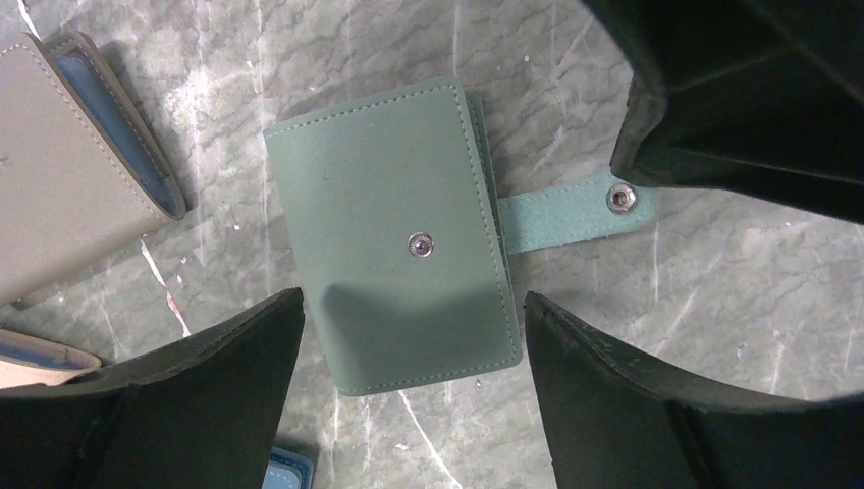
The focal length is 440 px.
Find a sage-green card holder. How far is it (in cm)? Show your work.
Pixel: (392, 245)
Opposite edges: (434, 79), (511, 367)
Apparent size = √((511 − 434)² + (367 − 79)²) = 298 px
Actual size ≈ 10.3 cm
Distance from the camera = focal length × actual size ÷ apparent size = 440 × 10.3 ÷ 298 = 15.2 cm
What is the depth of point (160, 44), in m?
0.17
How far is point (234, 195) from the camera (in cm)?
17.7
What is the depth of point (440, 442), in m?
0.19
